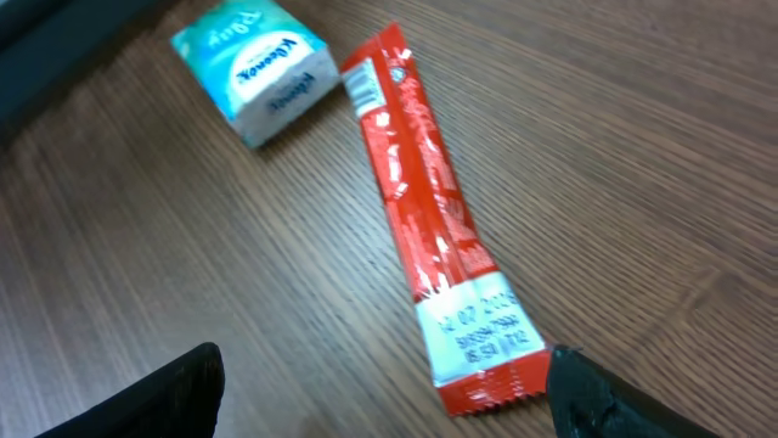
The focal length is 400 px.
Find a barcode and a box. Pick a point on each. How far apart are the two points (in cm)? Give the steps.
Barcode: at (360, 78), depth ~ 17.3 cm
Box: at (260, 62), depth ~ 16.3 cm
Difference in the image plane ~ 4.1 cm
Depth difference = 17.3 - 16.3 = 1.0 cm
Straight-line distance = sqrt(difference in the image plane**2 + depth difference**2) = sqrt(4.1**2 + 1.0**2) = 4.2 cm
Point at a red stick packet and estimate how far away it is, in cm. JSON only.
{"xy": [488, 352], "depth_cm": 11.0}
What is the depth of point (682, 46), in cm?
15.2
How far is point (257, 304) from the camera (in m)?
0.145
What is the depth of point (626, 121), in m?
0.143
